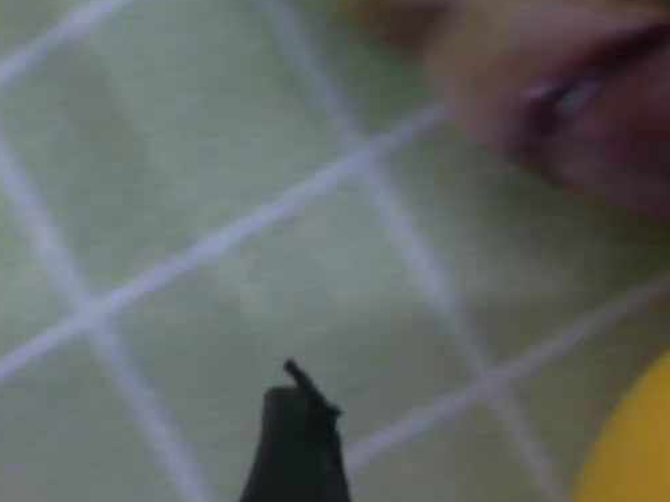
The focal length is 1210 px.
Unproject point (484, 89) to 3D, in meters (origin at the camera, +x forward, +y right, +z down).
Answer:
(0.145, 0.018, -0.019)

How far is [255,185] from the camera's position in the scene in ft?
0.560

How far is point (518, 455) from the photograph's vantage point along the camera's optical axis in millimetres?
179

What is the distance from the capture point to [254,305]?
0.568ft

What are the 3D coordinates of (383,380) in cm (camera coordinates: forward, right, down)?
(17.6, 0.7, 1.8)

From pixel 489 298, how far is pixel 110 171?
0.185 feet

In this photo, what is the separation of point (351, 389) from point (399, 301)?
15 mm

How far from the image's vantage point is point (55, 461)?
175mm

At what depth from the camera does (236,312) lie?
173 mm

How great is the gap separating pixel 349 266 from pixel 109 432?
0.139ft

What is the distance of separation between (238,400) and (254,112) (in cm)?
4.2

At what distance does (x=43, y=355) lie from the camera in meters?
0.172

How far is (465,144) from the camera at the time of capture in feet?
0.563

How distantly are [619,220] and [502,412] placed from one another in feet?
0.104

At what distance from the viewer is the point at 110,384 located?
0.174 m

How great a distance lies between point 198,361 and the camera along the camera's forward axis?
174 mm

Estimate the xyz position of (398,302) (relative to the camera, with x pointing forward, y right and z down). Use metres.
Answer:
(0.174, 0.009, 0.007)
